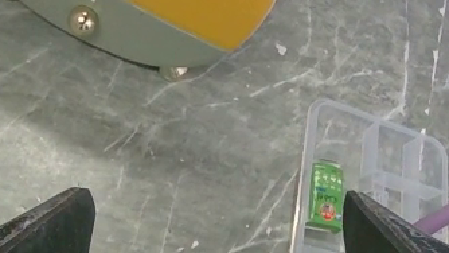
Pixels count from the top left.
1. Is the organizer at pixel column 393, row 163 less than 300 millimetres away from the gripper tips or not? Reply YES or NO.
NO.
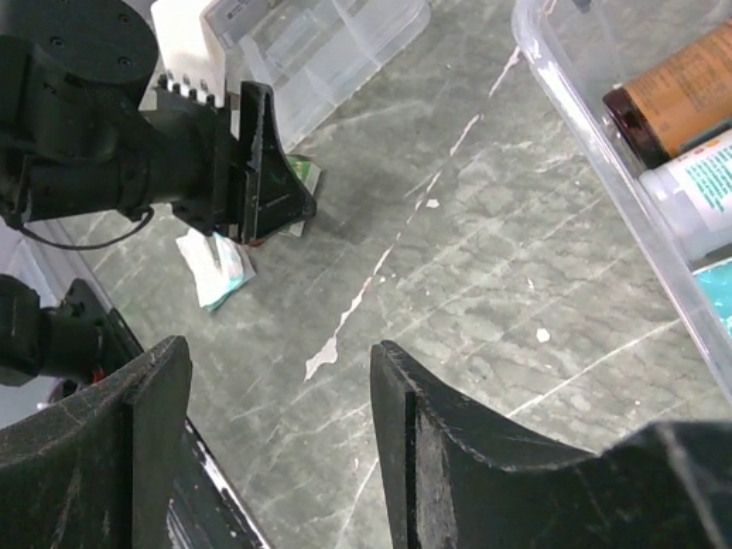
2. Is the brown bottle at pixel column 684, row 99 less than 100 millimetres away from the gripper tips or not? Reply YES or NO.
NO.
